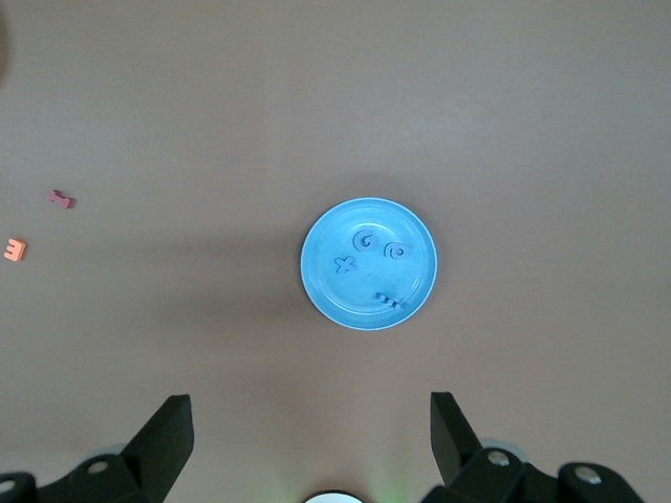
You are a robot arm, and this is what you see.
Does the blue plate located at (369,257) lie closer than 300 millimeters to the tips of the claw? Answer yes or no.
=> No.
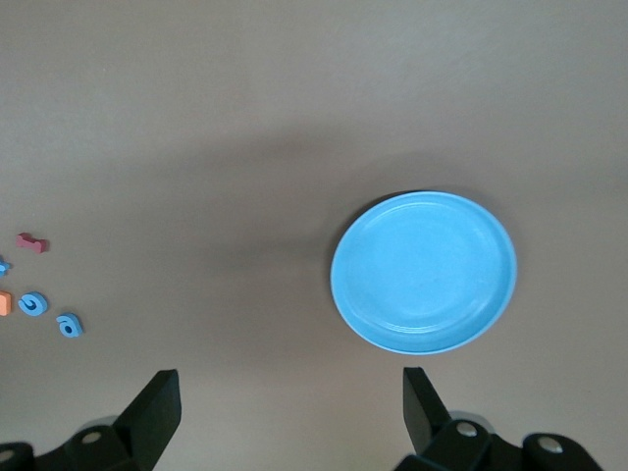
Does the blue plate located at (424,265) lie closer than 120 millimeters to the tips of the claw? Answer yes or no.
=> No.
